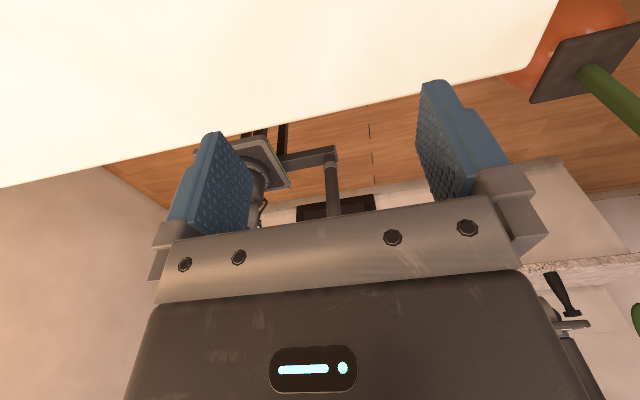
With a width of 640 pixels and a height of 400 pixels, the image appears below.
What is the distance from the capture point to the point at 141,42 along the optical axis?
0.36 metres

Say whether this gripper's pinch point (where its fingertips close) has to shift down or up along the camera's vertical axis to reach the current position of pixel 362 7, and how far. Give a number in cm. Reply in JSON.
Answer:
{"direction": "up", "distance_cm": 22.9}

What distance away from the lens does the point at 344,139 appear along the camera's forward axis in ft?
5.75

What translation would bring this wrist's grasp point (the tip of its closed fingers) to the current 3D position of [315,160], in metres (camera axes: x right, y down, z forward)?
(-0.013, -0.072, 0.513)

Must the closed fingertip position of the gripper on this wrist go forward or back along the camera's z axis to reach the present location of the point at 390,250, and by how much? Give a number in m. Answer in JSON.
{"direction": "back", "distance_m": 0.067}

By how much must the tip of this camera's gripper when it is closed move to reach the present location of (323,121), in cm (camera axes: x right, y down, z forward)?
(2.2, -48.9, 148.9)

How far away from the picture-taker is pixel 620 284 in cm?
204.3

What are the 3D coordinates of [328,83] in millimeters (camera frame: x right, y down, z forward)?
(15, -200, 419)

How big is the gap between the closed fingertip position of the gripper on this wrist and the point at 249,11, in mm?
317

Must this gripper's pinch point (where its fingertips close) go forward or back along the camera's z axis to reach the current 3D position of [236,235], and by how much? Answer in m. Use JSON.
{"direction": "back", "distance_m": 0.053}

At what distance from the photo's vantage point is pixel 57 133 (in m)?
0.49

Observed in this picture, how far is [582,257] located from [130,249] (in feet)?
10.89

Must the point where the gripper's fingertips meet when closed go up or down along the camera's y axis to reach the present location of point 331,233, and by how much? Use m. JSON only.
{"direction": "down", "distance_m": 0.042}

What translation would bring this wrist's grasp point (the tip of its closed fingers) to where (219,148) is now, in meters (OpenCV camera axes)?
(-0.050, 0.008, -0.010)

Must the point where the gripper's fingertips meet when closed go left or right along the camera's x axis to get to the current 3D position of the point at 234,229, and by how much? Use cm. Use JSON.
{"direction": "left", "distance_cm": 4.3}

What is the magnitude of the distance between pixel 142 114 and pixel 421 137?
528 mm

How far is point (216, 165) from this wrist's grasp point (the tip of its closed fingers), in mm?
54

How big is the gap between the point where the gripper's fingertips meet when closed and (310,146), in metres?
1.71

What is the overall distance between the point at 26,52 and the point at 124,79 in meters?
0.12

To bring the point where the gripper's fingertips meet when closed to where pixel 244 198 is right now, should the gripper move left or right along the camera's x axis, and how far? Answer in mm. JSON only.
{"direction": "left", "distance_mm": 43}
